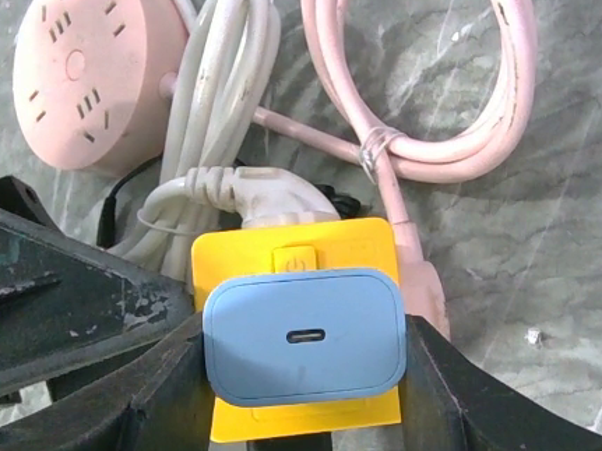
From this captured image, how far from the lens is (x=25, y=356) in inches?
6.20

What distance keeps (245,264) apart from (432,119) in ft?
0.313

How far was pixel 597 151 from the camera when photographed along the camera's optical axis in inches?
7.46

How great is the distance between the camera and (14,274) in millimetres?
163

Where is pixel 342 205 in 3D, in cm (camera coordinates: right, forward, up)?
(1.6, 23.4, 0.7)

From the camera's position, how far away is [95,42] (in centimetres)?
25.6

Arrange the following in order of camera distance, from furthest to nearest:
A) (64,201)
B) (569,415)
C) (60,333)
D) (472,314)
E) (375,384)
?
(64,201)
(472,314)
(569,415)
(60,333)
(375,384)

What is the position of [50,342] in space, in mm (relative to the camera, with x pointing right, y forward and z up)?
(-64, 159, -30)

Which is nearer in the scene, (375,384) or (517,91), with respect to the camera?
(375,384)

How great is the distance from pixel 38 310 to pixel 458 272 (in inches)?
5.35

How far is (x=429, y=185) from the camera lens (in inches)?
8.74

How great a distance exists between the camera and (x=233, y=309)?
128 millimetres

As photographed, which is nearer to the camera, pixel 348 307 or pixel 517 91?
pixel 348 307

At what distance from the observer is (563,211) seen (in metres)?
0.195

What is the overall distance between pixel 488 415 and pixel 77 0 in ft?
0.801

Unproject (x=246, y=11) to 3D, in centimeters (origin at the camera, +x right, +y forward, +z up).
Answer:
(-1.9, 21.8, 7.5)

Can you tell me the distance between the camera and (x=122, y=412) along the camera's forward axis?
8.6 centimetres

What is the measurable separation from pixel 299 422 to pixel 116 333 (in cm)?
5.5

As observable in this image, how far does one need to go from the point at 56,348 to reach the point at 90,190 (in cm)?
18.8

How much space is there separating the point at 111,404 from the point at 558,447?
0.062 metres

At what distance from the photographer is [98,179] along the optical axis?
32.8 centimetres

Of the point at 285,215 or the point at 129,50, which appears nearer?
the point at 285,215

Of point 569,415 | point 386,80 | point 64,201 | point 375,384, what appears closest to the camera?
point 375,384
